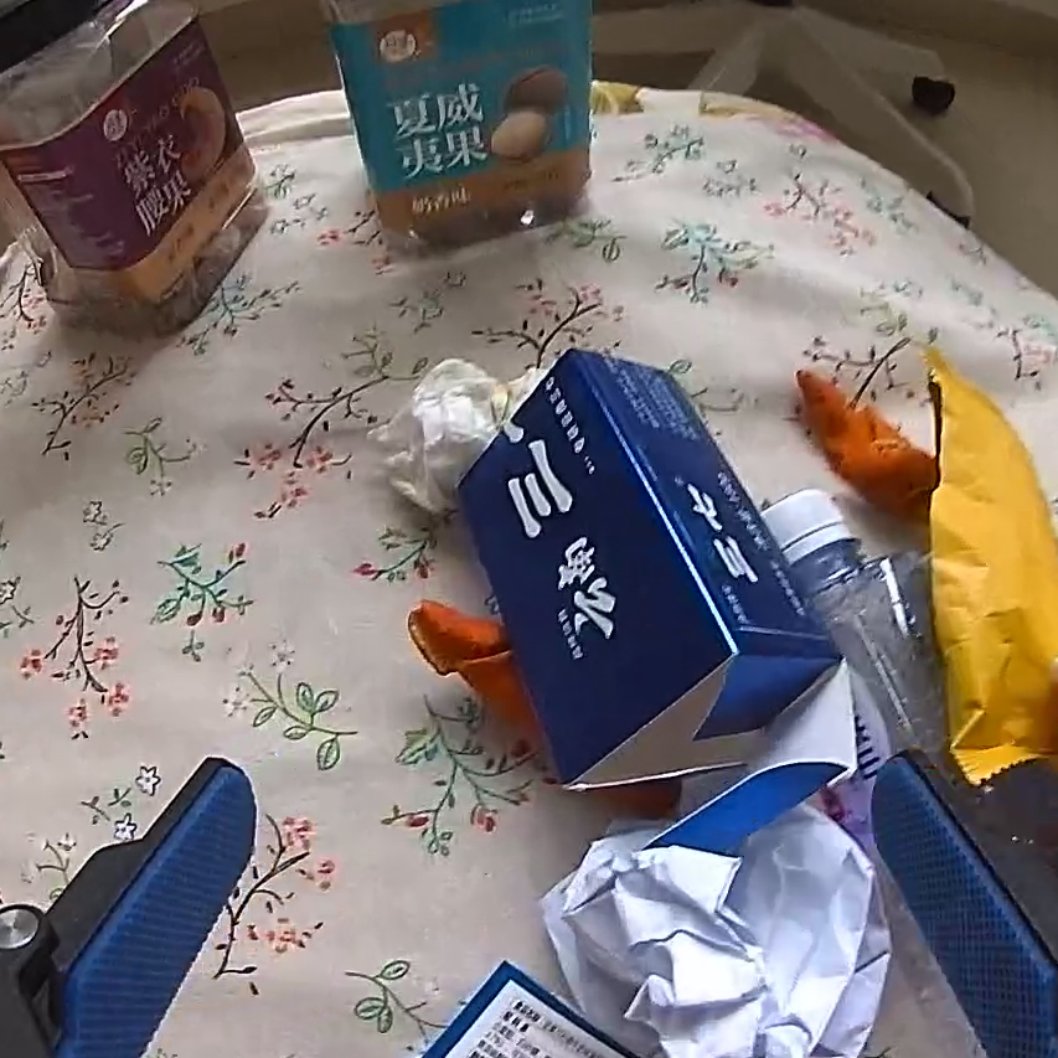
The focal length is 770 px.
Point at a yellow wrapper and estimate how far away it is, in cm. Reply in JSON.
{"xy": [1002, 602], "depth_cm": 16.5}
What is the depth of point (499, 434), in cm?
21.8
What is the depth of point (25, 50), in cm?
16.2
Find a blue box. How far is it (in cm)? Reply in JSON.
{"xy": [651, 608], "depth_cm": 16.4}
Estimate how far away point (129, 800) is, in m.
0.20
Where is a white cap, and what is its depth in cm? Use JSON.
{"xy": [803, 524], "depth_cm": 19.7}
